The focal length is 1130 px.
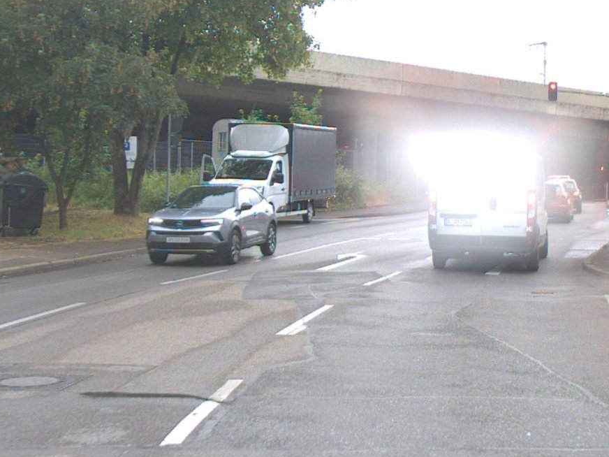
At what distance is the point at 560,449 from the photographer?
6.83 m

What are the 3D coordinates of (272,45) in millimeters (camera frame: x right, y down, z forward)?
(-982, -5241, 33938)

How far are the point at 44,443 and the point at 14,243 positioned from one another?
19.4 m

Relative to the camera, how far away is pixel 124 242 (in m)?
27.8

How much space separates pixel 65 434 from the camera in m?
7.15

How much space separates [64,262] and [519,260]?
345 inches

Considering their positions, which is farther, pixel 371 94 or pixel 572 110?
pixel 572 110

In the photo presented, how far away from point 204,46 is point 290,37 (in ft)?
8.90

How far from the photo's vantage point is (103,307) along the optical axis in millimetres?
14750

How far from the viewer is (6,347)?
11.1 meters

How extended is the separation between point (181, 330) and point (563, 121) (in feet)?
213

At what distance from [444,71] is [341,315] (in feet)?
174

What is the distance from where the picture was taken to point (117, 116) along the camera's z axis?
25.6m

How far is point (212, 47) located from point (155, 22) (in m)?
4.93

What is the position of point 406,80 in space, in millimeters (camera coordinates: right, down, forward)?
(5834, -8060, 63791)

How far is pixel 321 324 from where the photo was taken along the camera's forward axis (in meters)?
13.1

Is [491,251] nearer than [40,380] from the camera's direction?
No

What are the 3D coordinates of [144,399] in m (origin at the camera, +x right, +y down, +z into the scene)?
(-1.16, 1.18, 8.37)

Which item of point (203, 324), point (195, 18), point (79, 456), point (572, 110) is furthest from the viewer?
point (572, 110)

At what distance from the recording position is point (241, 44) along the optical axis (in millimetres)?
35754

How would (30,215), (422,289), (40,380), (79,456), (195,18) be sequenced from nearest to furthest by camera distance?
1. (79,456)
2. (40,380)
3. (422,289)
4. (30,215)
5. (195,18)

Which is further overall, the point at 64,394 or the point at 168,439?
the point at 64,394

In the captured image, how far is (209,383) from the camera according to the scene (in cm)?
907
